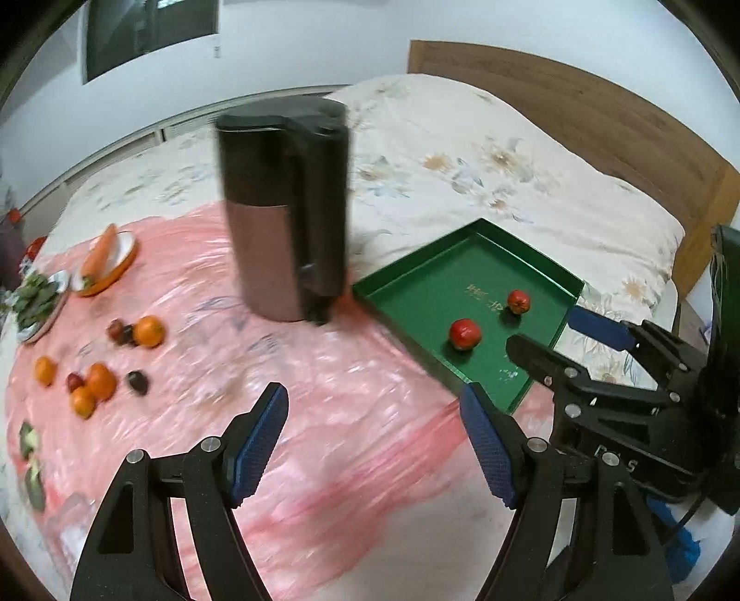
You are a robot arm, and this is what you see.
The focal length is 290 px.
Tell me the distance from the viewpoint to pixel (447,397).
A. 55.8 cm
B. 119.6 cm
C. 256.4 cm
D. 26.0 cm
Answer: D. 26.0 cm
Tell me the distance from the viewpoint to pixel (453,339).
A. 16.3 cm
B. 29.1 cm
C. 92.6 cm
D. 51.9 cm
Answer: B. 29.1 cm
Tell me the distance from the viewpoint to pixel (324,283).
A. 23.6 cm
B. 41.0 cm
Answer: A. 23.6 cm
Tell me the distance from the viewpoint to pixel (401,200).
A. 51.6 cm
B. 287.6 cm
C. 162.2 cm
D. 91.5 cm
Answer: A. 51.6 cm
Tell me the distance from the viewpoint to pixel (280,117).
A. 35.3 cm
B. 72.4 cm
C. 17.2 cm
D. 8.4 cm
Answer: C. 17.2 cm
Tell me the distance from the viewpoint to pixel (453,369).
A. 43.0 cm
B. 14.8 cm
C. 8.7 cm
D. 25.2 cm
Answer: D. 25.2 cm
